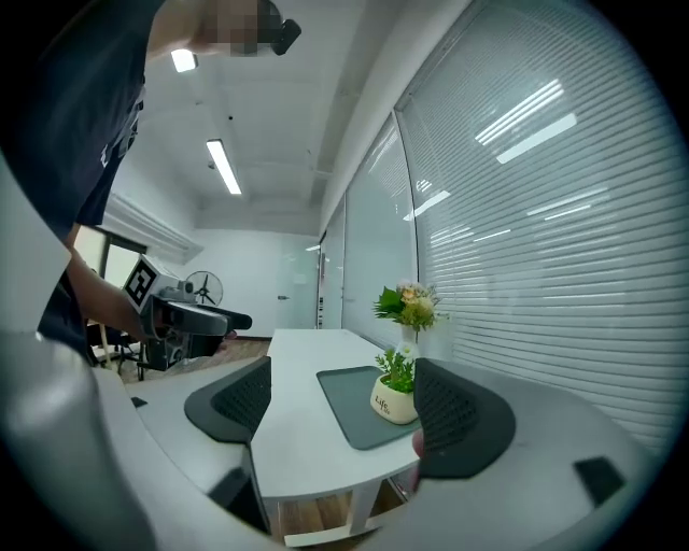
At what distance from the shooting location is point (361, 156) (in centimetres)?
121.7

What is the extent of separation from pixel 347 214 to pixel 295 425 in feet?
5.359

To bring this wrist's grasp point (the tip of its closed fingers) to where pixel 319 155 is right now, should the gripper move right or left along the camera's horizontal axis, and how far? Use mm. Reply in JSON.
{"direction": "left", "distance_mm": 401}

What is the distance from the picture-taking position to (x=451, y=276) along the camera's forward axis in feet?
1.593

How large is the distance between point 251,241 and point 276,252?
503 millimetres

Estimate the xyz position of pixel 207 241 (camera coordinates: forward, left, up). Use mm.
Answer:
(2446, 2557, 713)

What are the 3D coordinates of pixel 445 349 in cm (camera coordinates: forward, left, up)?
(49.0, -33.9, -23.7)

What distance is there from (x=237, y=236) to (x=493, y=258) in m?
3.353

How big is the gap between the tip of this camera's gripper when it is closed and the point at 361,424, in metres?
0.287

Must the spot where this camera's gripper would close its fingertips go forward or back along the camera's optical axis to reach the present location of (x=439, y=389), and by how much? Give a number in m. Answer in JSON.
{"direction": "back", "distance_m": 0.050}

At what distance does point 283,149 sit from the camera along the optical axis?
1944mm

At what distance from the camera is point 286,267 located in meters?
2.828

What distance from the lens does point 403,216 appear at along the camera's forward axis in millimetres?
736

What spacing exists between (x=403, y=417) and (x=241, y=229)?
3343 mm

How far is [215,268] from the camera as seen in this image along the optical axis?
2.485 meters

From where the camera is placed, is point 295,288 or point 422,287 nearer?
point 422,287

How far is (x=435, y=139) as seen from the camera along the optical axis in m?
0.491

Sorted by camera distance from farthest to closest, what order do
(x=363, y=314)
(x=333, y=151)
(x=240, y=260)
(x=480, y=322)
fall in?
(x=240, y=260) → (x=333, y=151) → (x=363, y=314) → (x=480, y=322)

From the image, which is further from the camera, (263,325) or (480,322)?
(263,325)

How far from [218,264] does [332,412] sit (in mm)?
3209

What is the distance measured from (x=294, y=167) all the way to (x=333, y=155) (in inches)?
26.46

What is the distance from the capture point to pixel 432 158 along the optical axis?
52.6 cm

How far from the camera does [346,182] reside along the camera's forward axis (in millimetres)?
1610

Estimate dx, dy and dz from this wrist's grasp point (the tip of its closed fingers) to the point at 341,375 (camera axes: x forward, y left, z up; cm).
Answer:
(36.6, 0.7, -24.4)

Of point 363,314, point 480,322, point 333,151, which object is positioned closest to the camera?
point 480,322

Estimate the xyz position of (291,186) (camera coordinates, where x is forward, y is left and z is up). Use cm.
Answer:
(270.3, 101.7, 172.9)

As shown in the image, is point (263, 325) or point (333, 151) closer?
point (333, 151)
